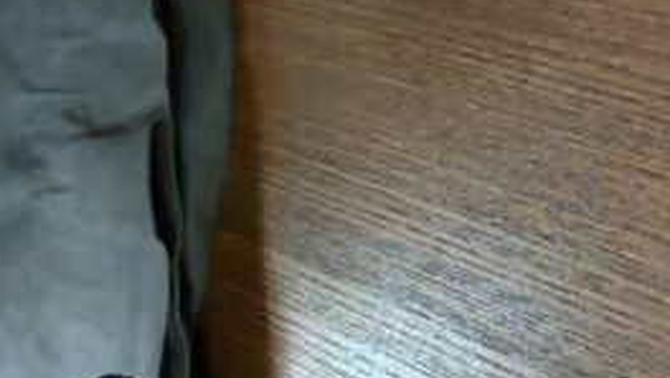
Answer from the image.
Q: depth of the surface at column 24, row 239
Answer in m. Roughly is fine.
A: Somewhere near 0.24 m.
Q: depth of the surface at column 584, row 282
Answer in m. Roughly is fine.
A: Somewhere near 0.15 m.
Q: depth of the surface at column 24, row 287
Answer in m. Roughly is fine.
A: Somewhere near 0.24 m.
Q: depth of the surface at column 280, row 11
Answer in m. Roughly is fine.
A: Somewhere near 0.18 m.
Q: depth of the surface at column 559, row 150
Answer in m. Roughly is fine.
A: Somewhere near 0.15 m.
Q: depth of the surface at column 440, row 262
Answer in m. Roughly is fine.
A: Somewhere near 0.17 m.
